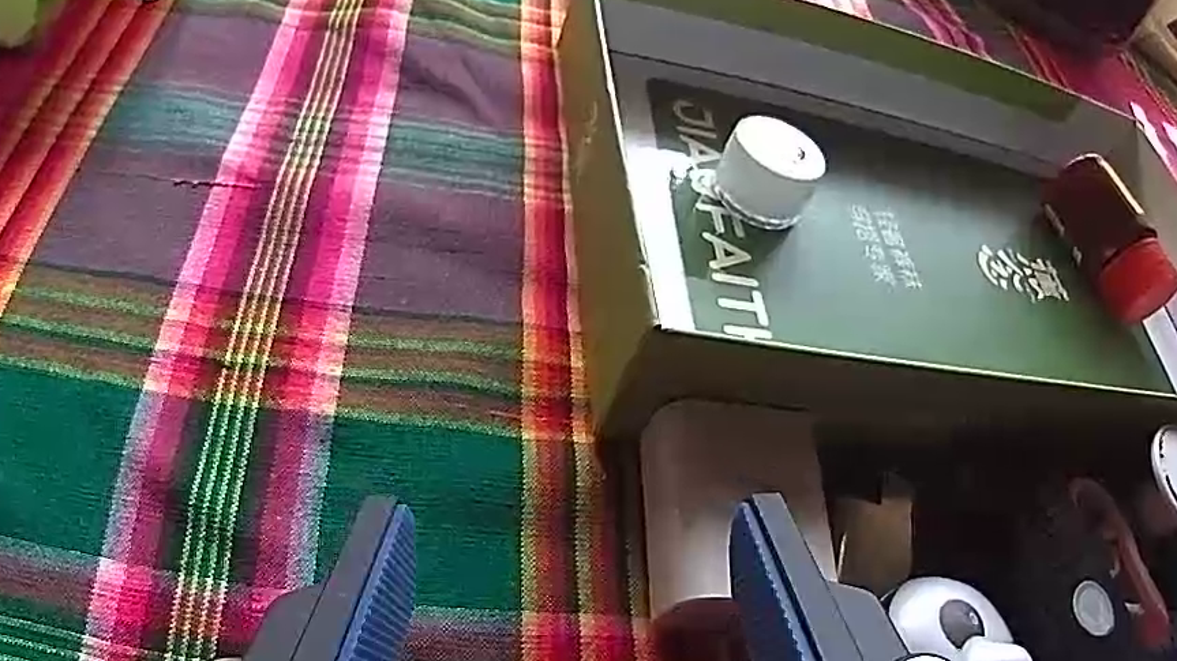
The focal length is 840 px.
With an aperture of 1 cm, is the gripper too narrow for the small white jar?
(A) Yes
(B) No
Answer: A
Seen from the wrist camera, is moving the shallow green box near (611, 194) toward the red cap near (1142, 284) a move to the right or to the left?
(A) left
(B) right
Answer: B
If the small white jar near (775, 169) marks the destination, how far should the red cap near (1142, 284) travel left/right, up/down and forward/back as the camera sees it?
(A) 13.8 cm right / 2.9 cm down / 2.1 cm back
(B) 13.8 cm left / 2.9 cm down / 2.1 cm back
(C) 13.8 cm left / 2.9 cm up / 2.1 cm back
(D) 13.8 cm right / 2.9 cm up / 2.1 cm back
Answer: C
